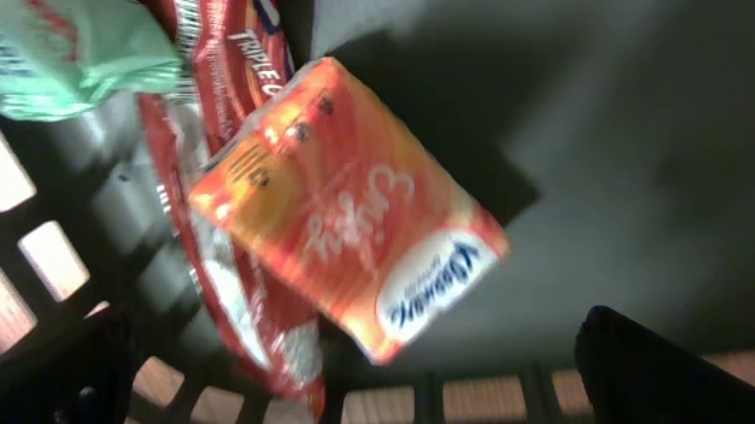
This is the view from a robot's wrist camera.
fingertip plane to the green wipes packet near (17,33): 31 mm
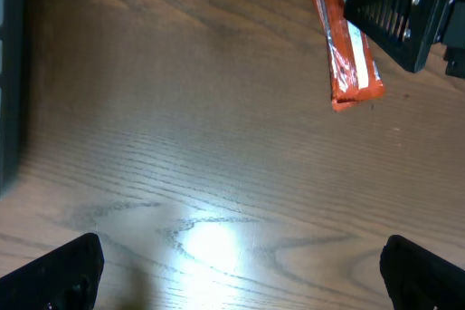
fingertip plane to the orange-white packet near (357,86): 214 mm
